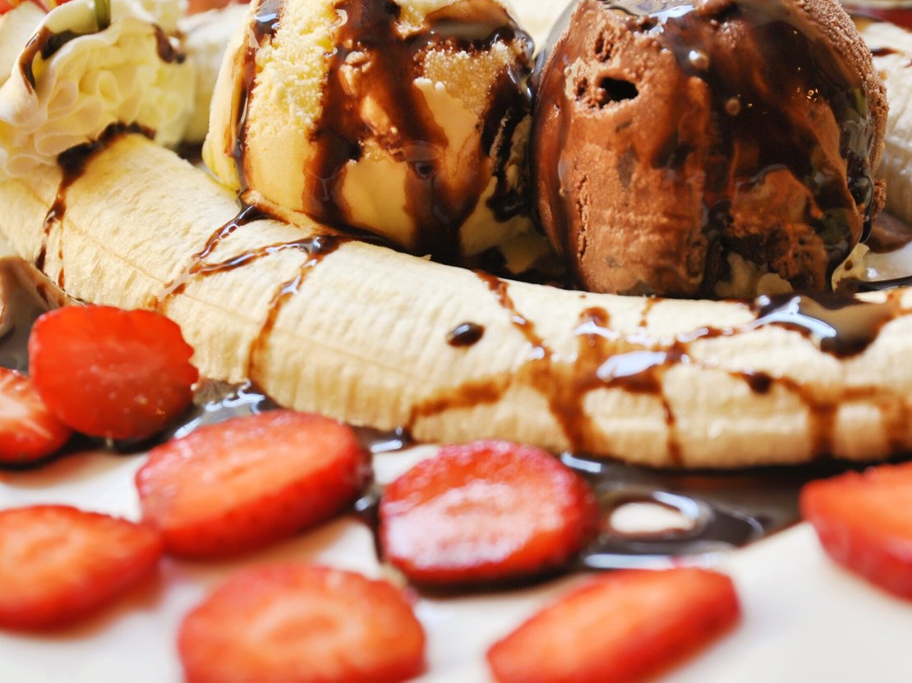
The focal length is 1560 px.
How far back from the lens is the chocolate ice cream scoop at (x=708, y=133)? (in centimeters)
24.2
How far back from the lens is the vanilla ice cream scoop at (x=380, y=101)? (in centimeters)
25.9
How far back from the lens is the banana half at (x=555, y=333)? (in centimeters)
23.8
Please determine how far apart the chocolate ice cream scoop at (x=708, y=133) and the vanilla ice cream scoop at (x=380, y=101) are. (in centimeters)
5.6
